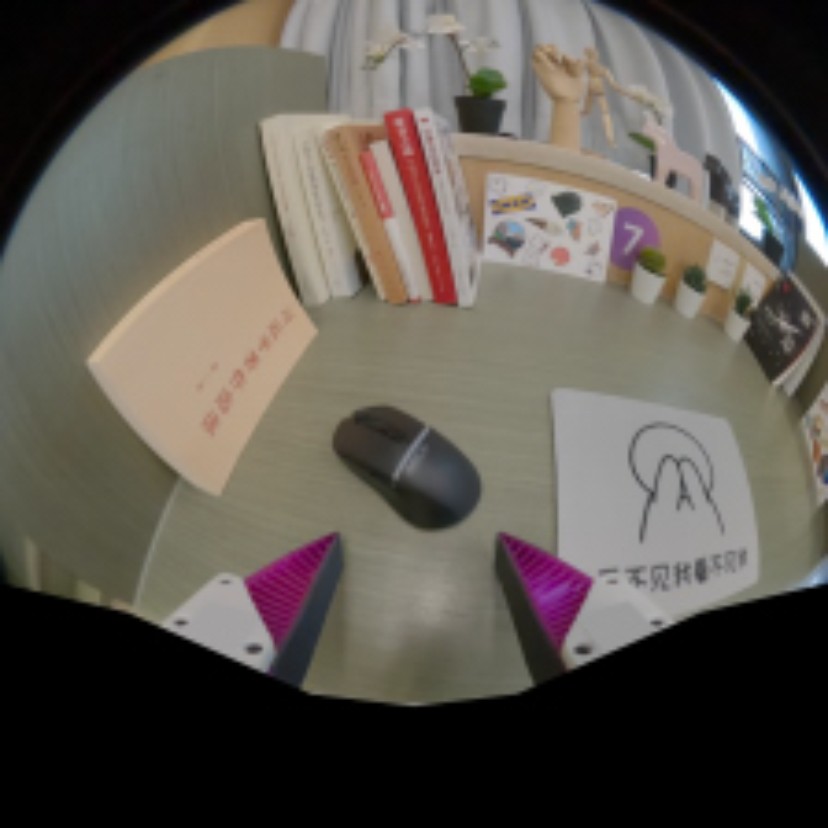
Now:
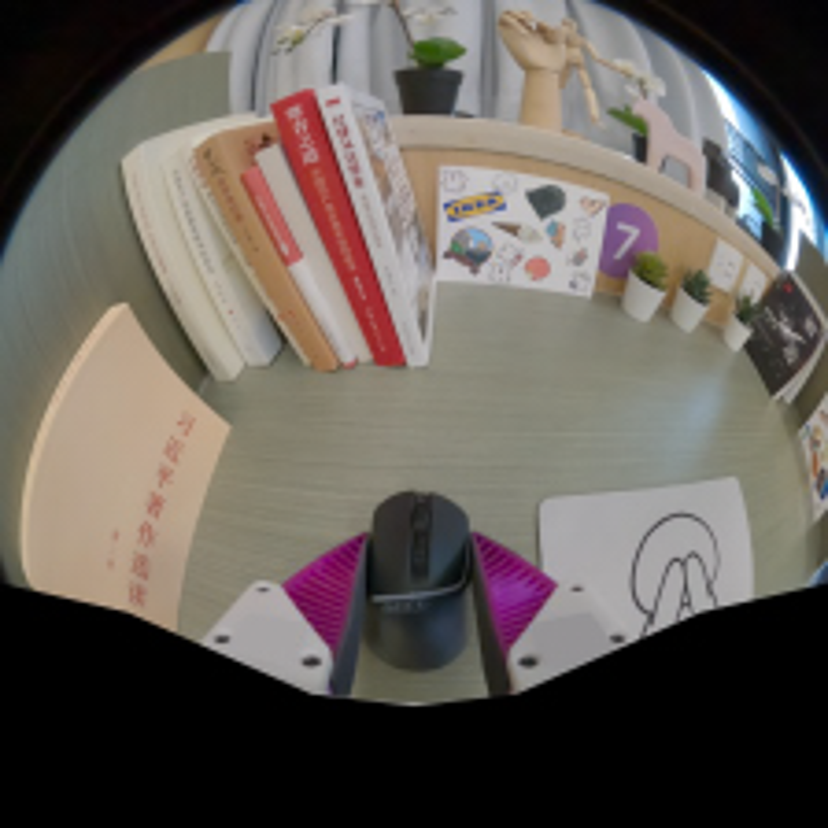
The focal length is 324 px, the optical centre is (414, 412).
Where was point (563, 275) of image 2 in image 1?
[581, 262]
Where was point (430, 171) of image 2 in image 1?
[480, 176]
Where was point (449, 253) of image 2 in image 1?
[492, 239]
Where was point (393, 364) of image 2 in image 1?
[448, 302]
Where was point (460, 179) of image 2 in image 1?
[502, 183]
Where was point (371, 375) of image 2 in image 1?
[430, 310]
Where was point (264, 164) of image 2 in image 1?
[375, 151]
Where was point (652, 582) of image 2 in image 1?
[650, 465]
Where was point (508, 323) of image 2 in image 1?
[534, 290]
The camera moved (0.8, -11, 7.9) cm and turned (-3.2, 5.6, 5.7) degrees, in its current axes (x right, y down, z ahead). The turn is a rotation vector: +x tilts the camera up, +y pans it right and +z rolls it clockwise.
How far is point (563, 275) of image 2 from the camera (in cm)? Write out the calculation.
In image 1: (581, 262)
Lens distortion: too large to triangulate
Depth by eye ≈ 35.0 cm
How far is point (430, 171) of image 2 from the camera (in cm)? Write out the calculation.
In image 1: (480, 176)
Lens distortion: too large to triangulate
Depth by eye ≈ 27.9 cm
